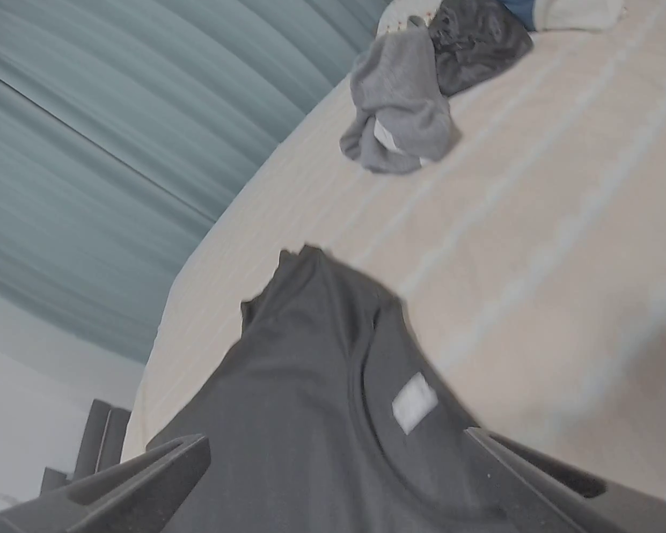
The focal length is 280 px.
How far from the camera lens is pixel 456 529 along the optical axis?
0.11 metres

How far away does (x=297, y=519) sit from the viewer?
17.2 centimetres

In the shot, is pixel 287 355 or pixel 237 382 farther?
pixel 237 382

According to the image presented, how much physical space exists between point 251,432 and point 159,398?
509 mm

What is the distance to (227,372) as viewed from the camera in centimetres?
37.3

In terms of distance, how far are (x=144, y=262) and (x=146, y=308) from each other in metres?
0.43

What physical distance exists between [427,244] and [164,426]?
1.942 ft

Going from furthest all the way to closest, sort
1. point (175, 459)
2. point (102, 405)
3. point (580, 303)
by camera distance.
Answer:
1. point (102, 405)
2. point (580, 303)
3. point (175, 459)

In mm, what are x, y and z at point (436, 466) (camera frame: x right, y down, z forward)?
(64, 119, 136)

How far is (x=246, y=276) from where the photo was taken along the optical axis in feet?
1.77

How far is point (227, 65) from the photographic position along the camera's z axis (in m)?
1.14

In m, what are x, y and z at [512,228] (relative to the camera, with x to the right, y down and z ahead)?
(0.137, -0.031, 0.191)

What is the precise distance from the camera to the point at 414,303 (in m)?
0.22

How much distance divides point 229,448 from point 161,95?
1538 mm

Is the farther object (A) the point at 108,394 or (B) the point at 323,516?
(A) the point at 108,394

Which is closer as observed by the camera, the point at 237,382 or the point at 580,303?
the point at 580,303

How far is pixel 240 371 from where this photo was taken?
0.35 meters

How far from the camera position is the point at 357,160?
445 millimetres

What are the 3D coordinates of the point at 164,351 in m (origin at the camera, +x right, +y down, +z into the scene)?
(-0.556, 0.268, 0.796)

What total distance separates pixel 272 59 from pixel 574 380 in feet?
5.09

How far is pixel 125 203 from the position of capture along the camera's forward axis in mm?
1373

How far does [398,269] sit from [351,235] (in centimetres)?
10.1

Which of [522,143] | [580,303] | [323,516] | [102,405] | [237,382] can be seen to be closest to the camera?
[580,303]
